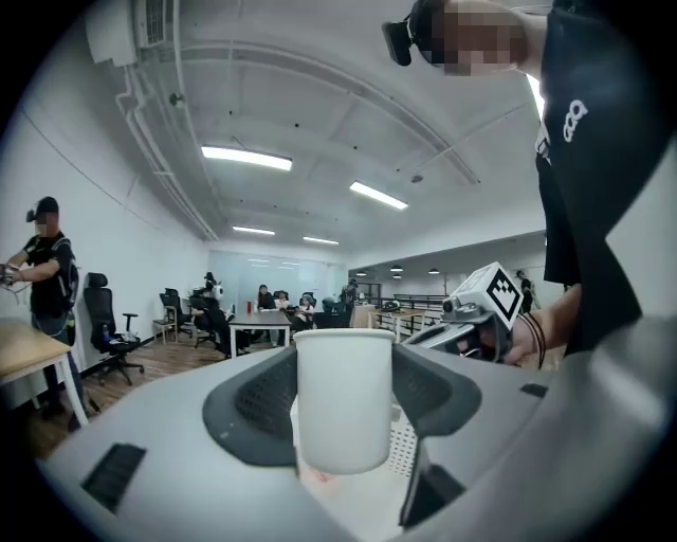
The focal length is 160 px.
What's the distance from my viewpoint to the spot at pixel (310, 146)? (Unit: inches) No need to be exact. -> 94 inches.
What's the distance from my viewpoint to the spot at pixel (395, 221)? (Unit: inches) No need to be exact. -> 180 inches.
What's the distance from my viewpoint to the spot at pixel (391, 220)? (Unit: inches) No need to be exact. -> 185 inches.
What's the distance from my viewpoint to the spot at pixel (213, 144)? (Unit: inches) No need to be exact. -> 77 inches.
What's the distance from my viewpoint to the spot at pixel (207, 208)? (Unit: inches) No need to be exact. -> 152 inches.
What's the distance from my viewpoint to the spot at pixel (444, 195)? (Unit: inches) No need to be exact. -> 125 inches.
